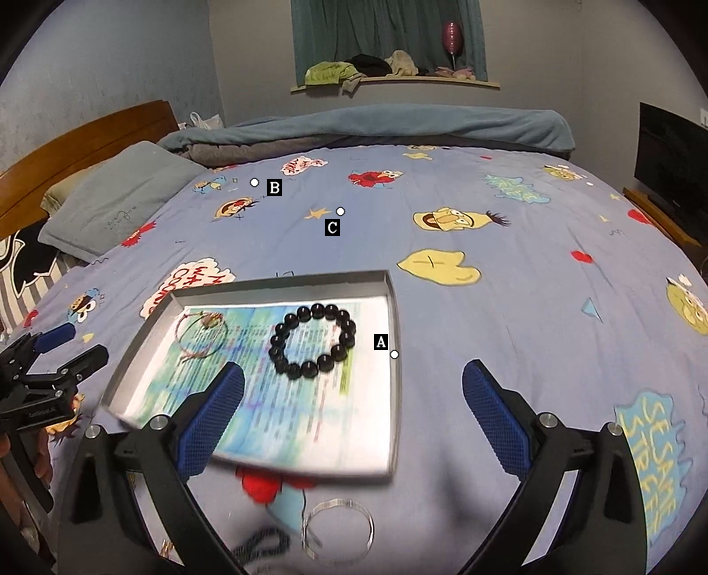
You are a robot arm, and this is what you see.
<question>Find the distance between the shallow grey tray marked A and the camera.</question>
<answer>212 millimetres</answer>
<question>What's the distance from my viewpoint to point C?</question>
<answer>492 millimetres</answer>
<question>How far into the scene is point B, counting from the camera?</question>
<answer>725 millimetres</answer>
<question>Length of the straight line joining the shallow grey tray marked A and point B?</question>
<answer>707 millimetres</answer>
